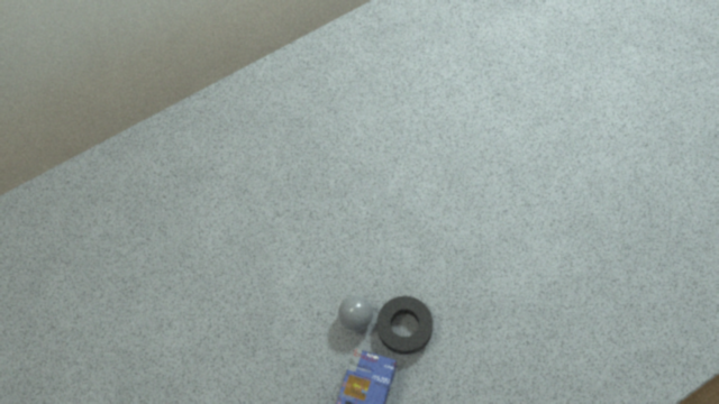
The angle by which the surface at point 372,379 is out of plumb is 90°.
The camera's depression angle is 63°.
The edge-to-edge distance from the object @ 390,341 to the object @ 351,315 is 0.005 m.
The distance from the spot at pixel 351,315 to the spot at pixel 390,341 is 0.052 m.
